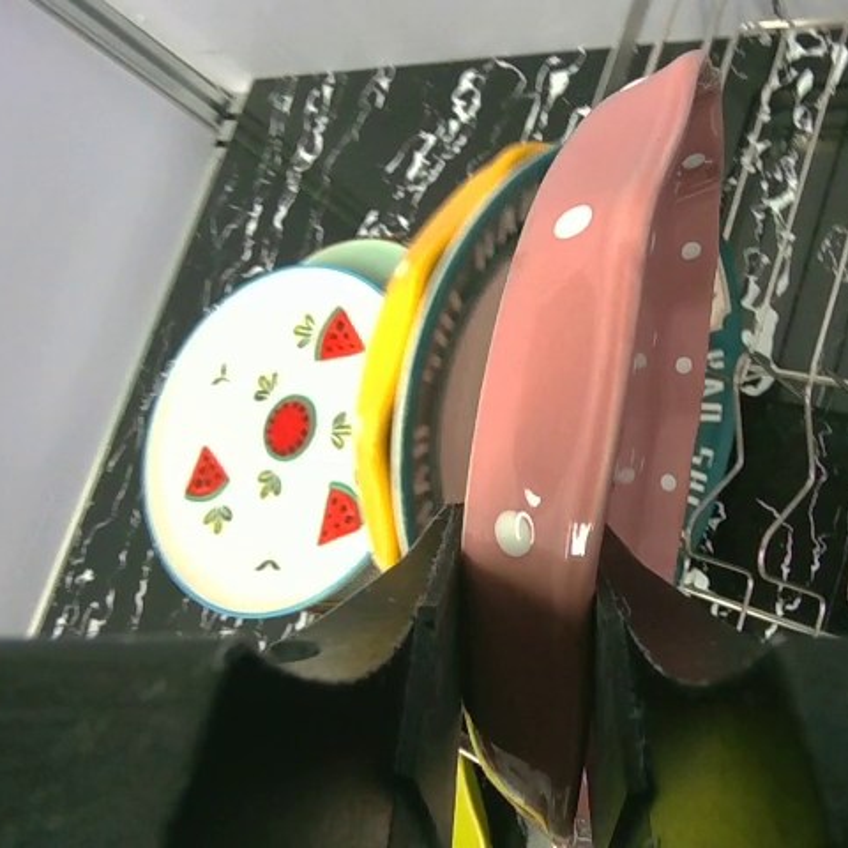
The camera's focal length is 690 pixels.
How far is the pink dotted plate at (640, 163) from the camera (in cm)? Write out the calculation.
Real size ≈ 12.9 cm
Opposite edges: (521, 808), (645, 80)
Size in pixels = √((645 - 521)² + (808 - 80)²) = 738 px
Depth = focal length × real size / size in pixels = 690 × 12.9 / 738 = 12.1 cm
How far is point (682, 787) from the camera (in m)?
0.055
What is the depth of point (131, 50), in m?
0.617
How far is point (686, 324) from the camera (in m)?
0.203
